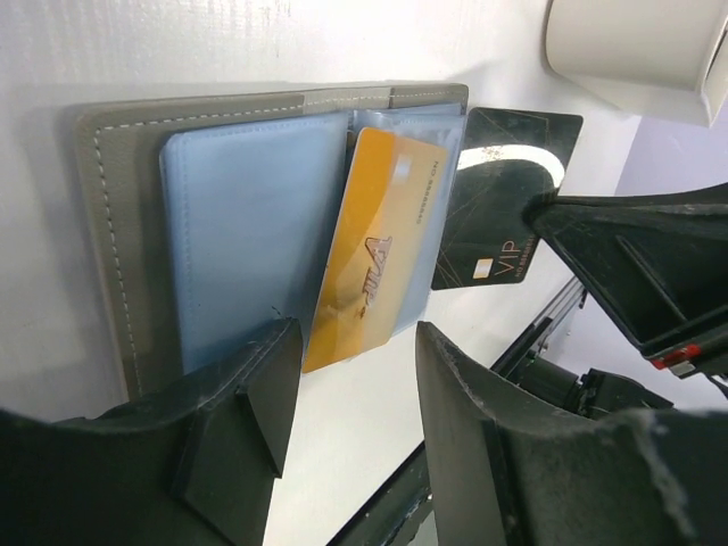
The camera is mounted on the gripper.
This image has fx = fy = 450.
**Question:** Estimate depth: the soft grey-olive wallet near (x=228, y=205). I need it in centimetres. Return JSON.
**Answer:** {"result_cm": 11.1}

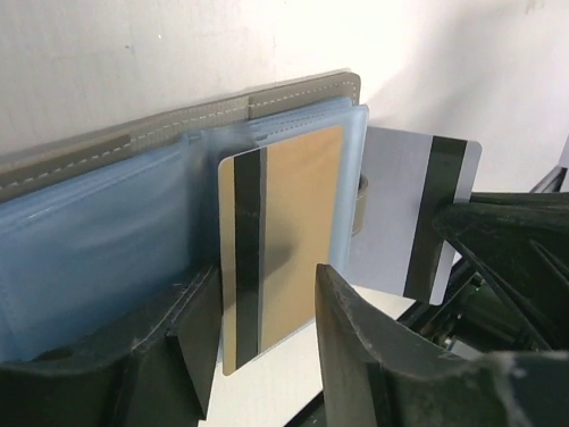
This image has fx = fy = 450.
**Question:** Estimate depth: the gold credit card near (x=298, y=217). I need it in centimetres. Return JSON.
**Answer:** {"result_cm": 15.8}

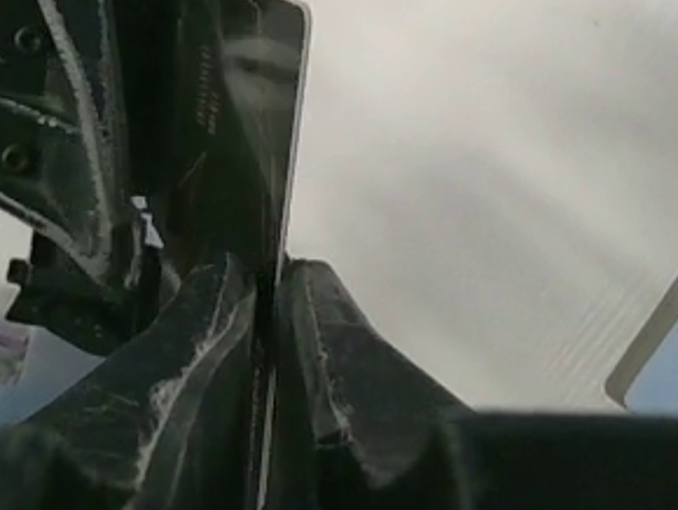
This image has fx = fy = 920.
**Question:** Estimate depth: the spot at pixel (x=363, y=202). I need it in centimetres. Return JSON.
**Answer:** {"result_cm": 52.1}

